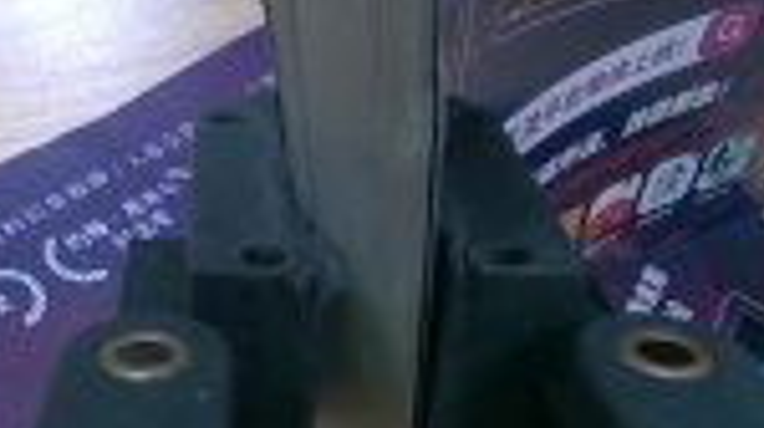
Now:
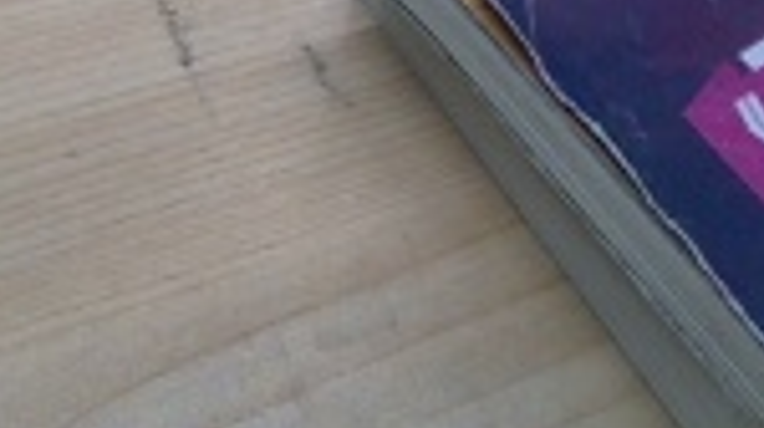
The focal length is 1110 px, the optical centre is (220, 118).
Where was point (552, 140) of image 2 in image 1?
out of view
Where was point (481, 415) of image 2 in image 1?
out of view
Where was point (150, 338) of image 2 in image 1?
out of view
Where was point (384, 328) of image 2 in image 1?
out of view
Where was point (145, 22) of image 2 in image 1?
out of view
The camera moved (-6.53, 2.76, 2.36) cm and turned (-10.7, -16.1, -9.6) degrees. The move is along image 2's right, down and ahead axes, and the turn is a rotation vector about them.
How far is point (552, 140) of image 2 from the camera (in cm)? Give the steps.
Same point in image 1: out of view, so can't triangulate
Depth by eye ≈ 15.3 cm
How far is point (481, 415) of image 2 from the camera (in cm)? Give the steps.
Same point in image 1: out of view, so can't triangulate
Depth by eye ≈ 15.4 cm
